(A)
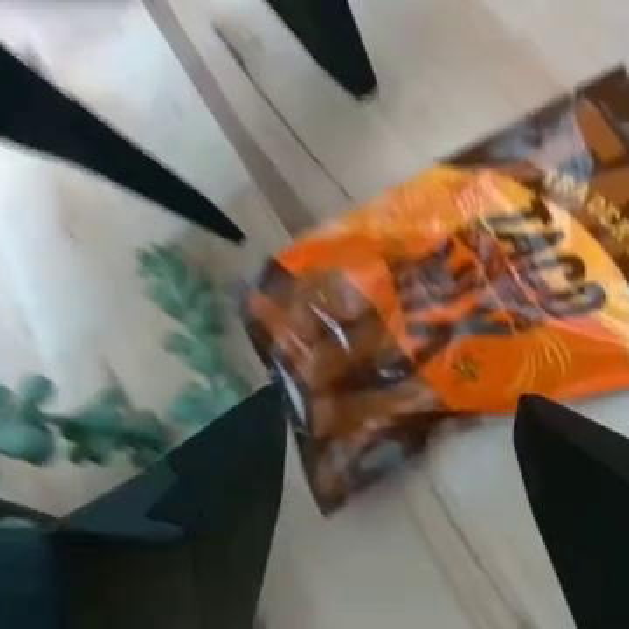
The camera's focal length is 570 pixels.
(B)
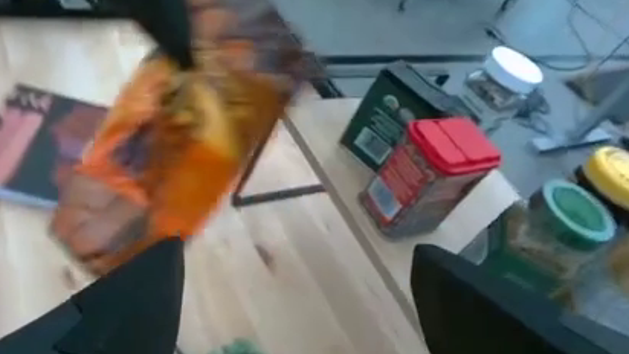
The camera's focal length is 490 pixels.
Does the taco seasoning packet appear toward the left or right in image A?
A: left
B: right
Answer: B
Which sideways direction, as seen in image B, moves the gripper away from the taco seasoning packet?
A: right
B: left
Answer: A
